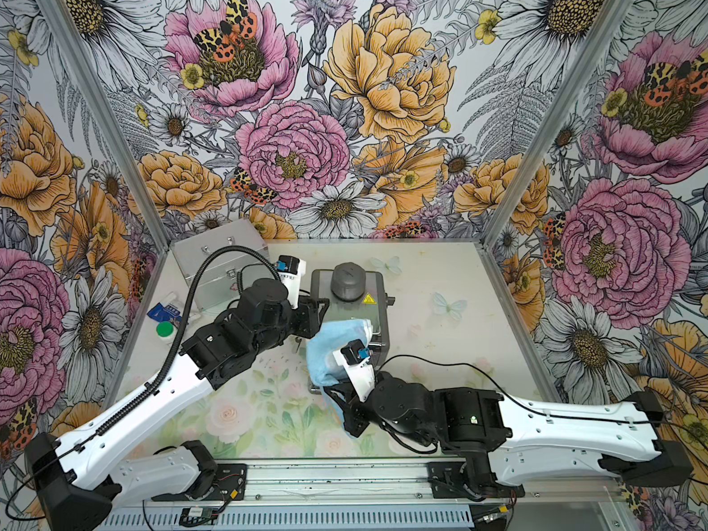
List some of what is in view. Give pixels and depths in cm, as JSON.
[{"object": "white vented cable duct", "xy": [153, 519], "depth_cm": 71.5}]
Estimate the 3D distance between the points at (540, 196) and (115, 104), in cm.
121.5
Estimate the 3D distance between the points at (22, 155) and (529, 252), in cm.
130.7
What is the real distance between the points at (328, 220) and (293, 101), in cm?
42.7
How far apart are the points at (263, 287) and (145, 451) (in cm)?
58.1
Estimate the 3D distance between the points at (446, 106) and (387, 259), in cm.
50.0
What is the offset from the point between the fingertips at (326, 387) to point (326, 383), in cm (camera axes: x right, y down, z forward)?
0.0, -1.9, -3.3
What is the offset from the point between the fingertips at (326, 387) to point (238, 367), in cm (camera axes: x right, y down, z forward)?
-13.2, -7.8, -14.2
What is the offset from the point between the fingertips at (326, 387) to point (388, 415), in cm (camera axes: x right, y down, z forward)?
7.4, -3.0, -19.4
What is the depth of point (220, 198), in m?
1.136
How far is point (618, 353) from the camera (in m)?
0.750
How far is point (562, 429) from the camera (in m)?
0.438
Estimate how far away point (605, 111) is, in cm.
78.0
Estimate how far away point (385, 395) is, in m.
0.462
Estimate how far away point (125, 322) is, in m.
1.031
